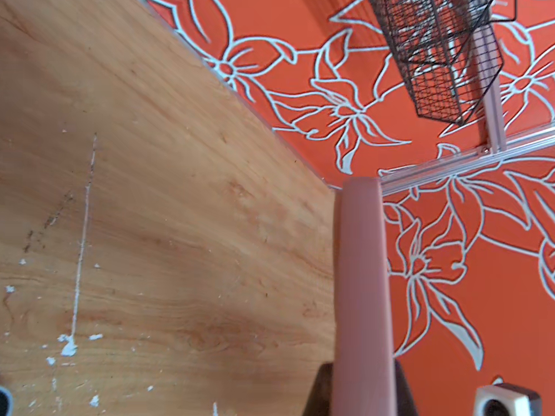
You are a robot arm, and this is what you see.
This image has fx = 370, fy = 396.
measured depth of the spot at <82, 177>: 36 cm
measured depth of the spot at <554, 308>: 63 cm
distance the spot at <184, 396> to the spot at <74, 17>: 36 cm
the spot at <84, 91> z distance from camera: 38 cm
